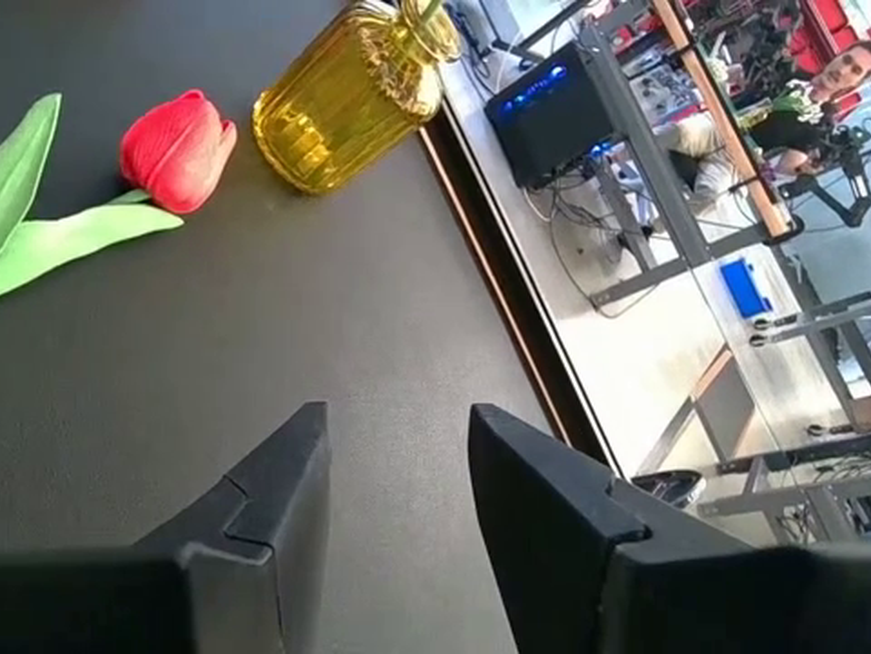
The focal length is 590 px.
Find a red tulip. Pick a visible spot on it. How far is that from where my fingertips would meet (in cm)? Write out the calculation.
Where the fingertips would meet: pixel (416, 427), depth: about 10.9 cm
Red tulip: pixel (176, 142), depth: about 20.7 cm
Forward = object depth - fingertip depth = 20.7 - 10.9 = 9.8 cm
Right of the fingertips: about -7.5 cm
Down from the fingertips: about -8.3 cm
Distance = sqrt(forward^2 + right^2 + down^2) = sqrt(9.8^2 + (-7.5)^2 + (-8.3)^2) = 14.9 cm
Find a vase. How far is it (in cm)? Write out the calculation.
Pixel: (354, 97)
Edges: (311, 42), (403, 135)
Span in the image = sqrt((403 - 311)^2 + (135 - 42)^2) = 131 px
Actual span: about 5.7 cm
Distance from the camera = focal length * actual span / span in the image = 590 * 5.7 / 131 = 25.7 cm
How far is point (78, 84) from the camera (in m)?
0.23
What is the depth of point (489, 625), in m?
0.28
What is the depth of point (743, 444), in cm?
371.0
